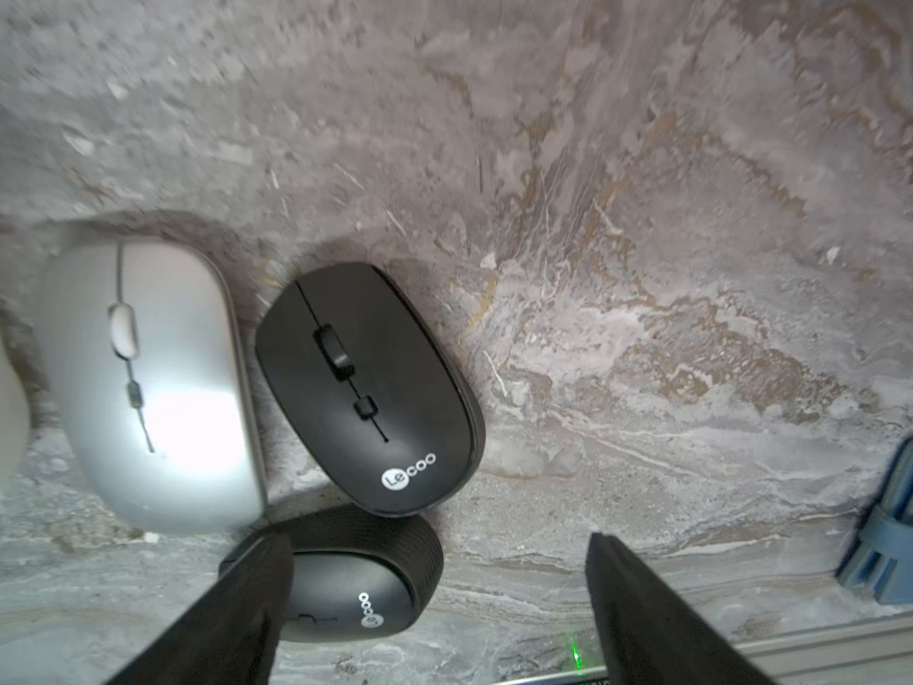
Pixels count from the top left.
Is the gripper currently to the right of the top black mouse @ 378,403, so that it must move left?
Yes.
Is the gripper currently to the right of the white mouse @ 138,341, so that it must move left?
Yes.
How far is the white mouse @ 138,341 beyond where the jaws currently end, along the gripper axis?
Along where the gripper points, the separation between its tips and the white mouse @ 138,341 is 4.0 cm.
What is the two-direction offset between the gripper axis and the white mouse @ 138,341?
The sideways and vertical offset from the gripper's axis to the white mouse @ 138,341 is 9.3 cm left and 3.5 cm up.
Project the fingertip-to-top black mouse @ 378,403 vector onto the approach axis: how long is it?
The approach depth from the fingertips to the top black mouse @ 378,403 is about 4.1 cm.
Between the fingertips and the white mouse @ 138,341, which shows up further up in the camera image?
In the camera image, the white mouse @ 138,341 appears further up.
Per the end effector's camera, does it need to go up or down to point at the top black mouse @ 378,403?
In the wrist camera image, pointing straight at the top black mouse @ 378,403 requires the gripper to move up.
